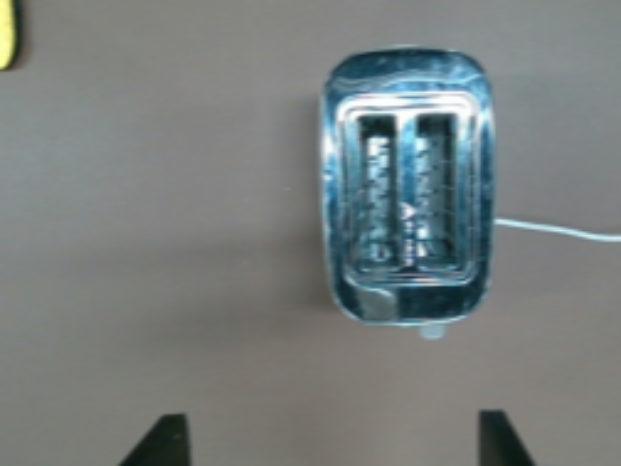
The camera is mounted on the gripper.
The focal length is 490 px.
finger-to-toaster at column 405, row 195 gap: 30 centimeters.
